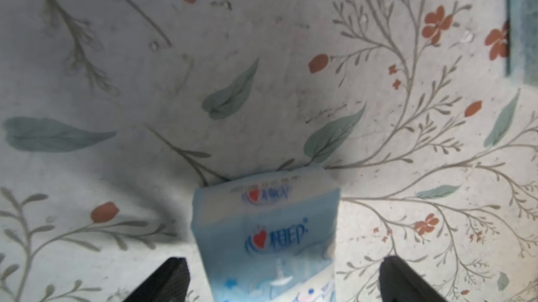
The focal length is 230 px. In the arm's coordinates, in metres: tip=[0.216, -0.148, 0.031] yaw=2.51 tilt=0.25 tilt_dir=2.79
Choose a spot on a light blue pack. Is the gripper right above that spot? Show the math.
Light blue pack: pixel (264, 253)
Where the gripper would land: (279, 268)
Offset right in the picture ~ -0.008 m
Offset up in the picture ~ 0.020 m
Picture right, in the arm's axes = (cos(yaw), sin(yaw)) = (cos(2.51), sin(2.51)) = (-0.807, 0.590)
Picture up, in the arm's axes = (-sin(yaw), cos(yaw)) = (-0.590, -0.807)
Move = offset right * picture right + offset up * picture up = -0.008 * (-0.807, 0.590) + 0.020 * (-0.590, -0.807) = (-0.005, -0.021) m
New position = tip + move = (0.216, -0.148) + (-0.005, -0.021) = (0.211, -0.169) m
Length of the move = sqrt((-0.005)**2 + (-0.021)**2) = 0.022 m
Lined up (within 0.02 m)? 0.022 >= 0.02, so no
